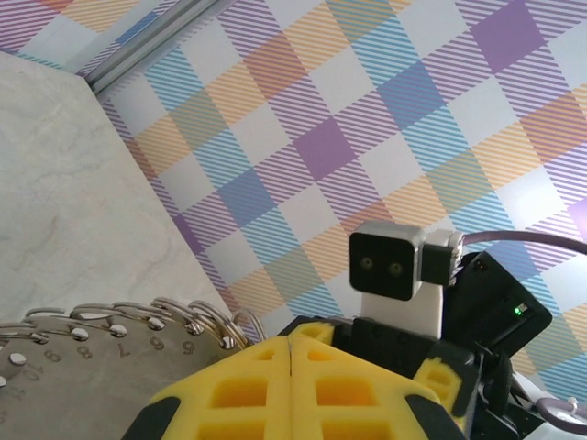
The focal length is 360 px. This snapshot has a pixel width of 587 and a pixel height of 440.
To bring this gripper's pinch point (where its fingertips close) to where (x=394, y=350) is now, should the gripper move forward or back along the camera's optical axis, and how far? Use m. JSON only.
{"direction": "forward", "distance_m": 0.121}

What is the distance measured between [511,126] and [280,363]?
689mm

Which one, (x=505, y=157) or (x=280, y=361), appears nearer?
(x=280, y=361)

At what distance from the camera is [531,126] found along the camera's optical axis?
608 mm

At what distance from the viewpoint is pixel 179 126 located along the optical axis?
2.288ft

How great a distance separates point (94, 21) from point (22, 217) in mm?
359

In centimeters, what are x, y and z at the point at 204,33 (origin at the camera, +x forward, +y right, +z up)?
(66.0, -15.4, 34.7)

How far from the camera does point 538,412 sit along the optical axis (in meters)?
0.29

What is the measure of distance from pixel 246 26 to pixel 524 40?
18.61 inches

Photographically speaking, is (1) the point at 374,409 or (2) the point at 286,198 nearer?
(1) the point at 374,409

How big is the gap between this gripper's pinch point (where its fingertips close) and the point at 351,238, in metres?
0.13

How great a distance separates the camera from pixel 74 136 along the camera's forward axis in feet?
1.71

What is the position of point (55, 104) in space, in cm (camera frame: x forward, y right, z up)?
(51.9, -33.9, 17.0)

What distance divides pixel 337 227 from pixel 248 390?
0.62 meters

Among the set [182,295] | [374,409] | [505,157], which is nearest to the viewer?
[374,409]

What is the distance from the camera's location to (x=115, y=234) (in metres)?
0.49

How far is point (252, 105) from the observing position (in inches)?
26.43

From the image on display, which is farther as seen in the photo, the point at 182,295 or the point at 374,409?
the point at 182,295

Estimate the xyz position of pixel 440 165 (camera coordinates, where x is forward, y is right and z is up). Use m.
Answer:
(0.641, 0.272, 0.100)

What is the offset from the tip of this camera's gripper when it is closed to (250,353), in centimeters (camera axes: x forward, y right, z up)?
(-1.2, -0.9, 0.6)

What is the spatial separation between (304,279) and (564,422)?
18.26 inches

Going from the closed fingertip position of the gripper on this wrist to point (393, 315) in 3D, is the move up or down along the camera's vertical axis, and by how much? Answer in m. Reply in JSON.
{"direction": "down", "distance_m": 0.025}

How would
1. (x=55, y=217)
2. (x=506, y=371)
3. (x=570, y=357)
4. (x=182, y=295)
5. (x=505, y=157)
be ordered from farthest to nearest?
(x=570, y=357)
(x=505, y=157)
(x=182, y=295)
(x=55, y=217)
(x=506, y=371)

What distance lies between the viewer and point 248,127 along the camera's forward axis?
679 millimetres

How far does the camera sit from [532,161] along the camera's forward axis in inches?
24.32

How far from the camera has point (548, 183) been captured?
62.0 cm

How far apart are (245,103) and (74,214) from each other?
1.195 feet
